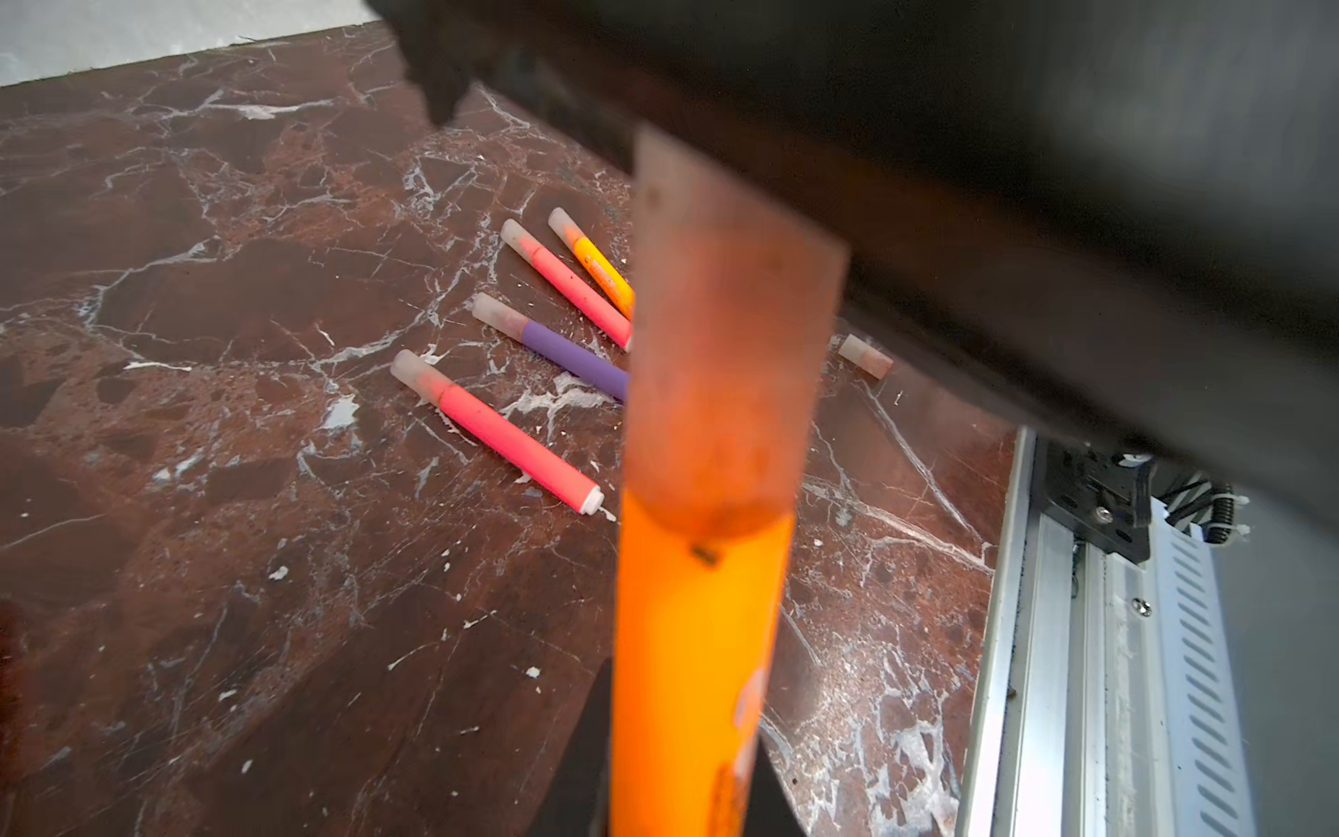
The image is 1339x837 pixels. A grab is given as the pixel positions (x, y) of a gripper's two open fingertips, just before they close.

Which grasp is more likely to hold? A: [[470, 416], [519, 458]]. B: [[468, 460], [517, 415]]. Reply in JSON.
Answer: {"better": "B", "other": "too_narrow"}

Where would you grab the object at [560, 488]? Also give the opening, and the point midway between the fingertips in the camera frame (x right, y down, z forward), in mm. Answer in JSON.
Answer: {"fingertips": [[468, 461], [517, 414]], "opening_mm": 36, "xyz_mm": [-92, 10, 249]}

